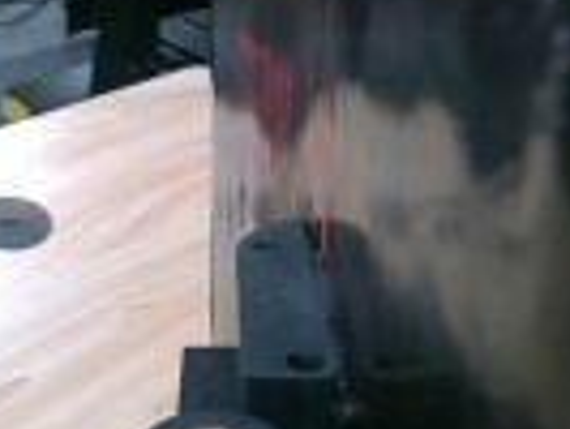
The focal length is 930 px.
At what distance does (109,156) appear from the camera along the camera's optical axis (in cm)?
60.2

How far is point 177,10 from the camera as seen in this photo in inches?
64.80

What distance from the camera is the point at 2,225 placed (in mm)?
526

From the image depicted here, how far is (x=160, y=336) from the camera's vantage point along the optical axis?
1.588 feet

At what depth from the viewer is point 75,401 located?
43.7cm

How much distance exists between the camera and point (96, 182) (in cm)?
57.8

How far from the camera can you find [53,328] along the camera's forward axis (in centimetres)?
47.1

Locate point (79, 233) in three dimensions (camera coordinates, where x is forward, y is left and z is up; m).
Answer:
(0.534, 0.120, -0.011)

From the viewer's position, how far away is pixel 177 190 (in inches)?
23.14

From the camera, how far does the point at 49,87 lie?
67.92 inches
